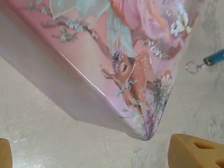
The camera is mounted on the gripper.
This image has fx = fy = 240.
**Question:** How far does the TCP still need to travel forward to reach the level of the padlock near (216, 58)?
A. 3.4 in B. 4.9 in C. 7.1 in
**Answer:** C. 7.1 in

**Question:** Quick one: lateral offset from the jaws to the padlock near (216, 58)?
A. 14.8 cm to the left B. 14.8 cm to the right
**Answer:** B. 14.8 cm to the right

